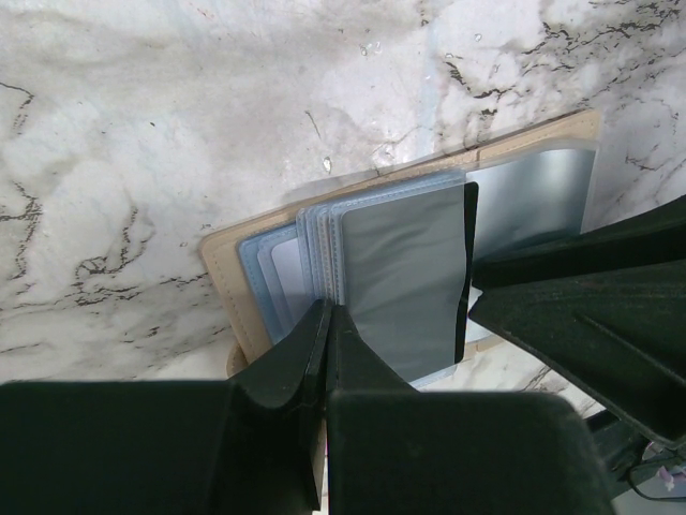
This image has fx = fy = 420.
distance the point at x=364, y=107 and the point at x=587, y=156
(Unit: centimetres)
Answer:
Approximately 10 cm
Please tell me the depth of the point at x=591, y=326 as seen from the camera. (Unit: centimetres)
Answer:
Approximately 14 cm
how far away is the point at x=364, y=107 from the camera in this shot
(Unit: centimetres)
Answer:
Approximately 13 cm
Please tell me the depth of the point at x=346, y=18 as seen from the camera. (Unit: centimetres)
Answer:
Approximately 12 cm
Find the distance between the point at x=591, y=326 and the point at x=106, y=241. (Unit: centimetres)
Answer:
Approximately 16 cm
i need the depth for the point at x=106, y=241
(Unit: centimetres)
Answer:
Approximately 12 cm
